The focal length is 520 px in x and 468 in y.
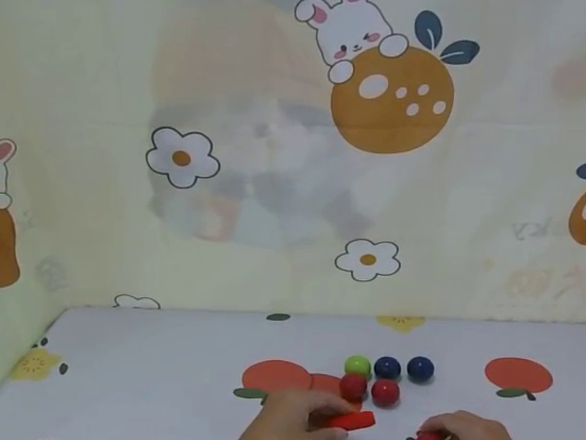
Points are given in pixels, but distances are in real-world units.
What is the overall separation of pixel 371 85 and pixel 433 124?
0.281 ft

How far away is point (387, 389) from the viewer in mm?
613

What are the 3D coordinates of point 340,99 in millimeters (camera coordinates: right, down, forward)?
(54, -148, 592)

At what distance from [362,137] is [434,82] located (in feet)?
0.335

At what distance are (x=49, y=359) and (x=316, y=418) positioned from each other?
0.408 meters

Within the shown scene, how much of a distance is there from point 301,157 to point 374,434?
0.373 meters

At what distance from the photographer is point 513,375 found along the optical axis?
655 mm

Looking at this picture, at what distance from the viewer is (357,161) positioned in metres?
0.633

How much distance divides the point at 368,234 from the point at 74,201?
0.402 meters

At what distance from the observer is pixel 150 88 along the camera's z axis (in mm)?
610

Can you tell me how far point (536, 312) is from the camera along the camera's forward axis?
0.764m

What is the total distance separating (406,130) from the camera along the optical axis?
598mm

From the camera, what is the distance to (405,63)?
21.81 inches

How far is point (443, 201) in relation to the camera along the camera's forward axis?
0.657 meters

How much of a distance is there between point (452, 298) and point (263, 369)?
29.9 cm

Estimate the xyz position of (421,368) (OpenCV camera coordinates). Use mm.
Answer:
(167, 214, 660)

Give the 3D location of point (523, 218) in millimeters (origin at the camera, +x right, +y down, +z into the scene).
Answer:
(297, -2, 666)

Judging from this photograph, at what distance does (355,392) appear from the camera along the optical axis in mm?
633
